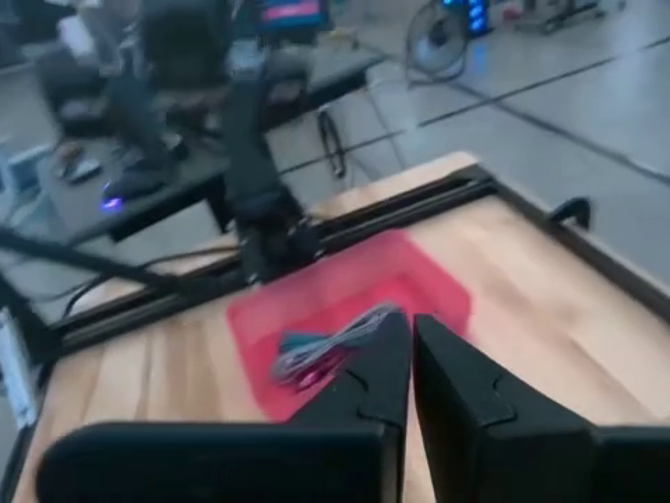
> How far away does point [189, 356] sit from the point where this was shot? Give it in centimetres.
Approximately 62.4 centimetres.
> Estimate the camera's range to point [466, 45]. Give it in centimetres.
442.0 centimetres, roughly.
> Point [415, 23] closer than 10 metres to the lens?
yes
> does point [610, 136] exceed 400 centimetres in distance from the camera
no
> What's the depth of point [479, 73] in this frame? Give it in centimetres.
It's about 401.4 centimetres away.
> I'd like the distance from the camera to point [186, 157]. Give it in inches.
That's 40.9 inches.
